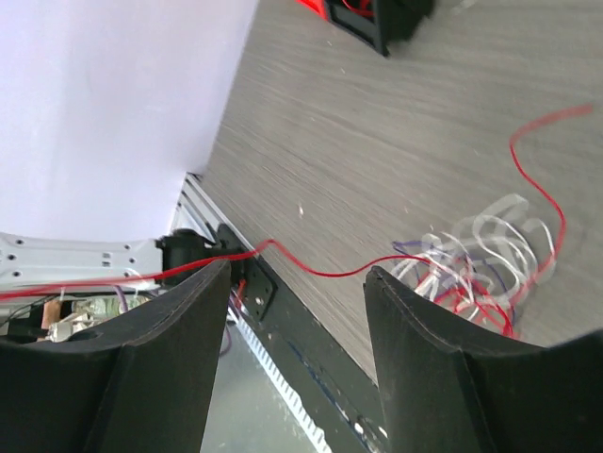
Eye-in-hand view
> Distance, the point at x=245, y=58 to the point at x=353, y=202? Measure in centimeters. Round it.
Approximately 39 centimeters.
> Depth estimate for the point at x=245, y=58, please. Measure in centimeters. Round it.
66 centimeters, roughly.
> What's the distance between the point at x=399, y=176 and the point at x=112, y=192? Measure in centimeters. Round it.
Roughly 60 centimeters.
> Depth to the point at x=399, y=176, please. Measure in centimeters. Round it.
About 39 centimeters.
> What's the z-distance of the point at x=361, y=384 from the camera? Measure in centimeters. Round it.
That's 40 centimeters.
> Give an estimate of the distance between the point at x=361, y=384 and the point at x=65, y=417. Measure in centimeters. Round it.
Estimated: 39 centimeters.
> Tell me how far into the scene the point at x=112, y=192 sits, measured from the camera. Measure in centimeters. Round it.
74 centimeters, roughly.
